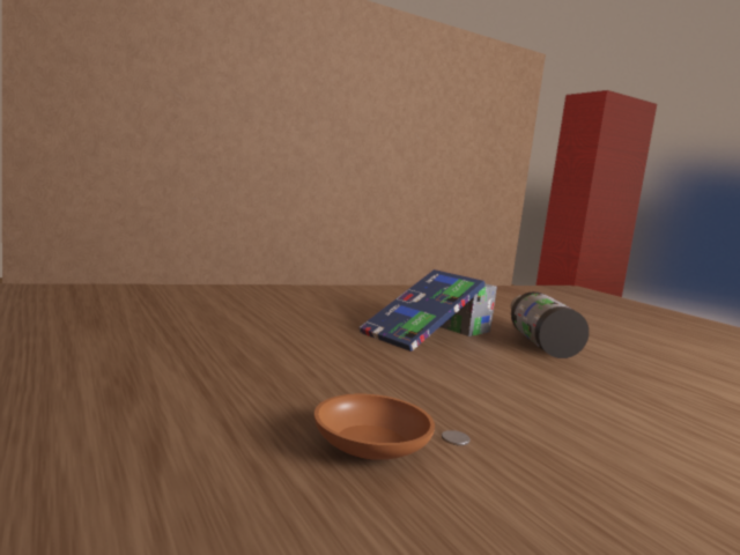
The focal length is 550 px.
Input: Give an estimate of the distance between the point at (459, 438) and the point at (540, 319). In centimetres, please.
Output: around 28.4 cm
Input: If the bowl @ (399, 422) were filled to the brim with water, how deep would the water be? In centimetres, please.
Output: around 1.7 cm
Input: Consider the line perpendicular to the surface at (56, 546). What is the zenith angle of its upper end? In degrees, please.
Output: around 0 degrees
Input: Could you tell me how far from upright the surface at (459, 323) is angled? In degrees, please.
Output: around 0 degrees
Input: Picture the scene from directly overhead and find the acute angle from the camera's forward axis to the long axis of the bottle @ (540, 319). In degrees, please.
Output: around 5 degrees
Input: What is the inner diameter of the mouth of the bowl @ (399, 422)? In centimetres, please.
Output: around 7.4 cm
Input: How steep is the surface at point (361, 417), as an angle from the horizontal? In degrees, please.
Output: around 35 degrees
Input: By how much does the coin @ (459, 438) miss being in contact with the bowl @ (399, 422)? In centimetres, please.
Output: around 2.0 cm
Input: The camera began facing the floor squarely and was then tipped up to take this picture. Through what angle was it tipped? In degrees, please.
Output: around 81 degrees
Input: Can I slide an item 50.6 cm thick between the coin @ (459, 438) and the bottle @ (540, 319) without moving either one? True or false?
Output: false
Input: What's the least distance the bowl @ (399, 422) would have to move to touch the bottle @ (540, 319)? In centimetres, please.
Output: around 28.2 cm
